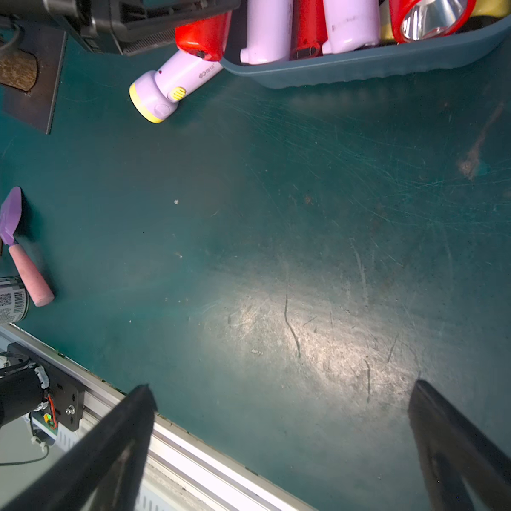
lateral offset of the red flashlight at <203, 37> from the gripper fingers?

2.0 in to the left

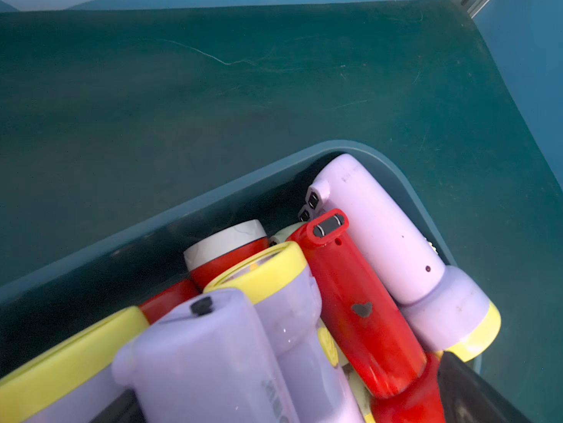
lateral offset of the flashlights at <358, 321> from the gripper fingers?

0.9 in to the right

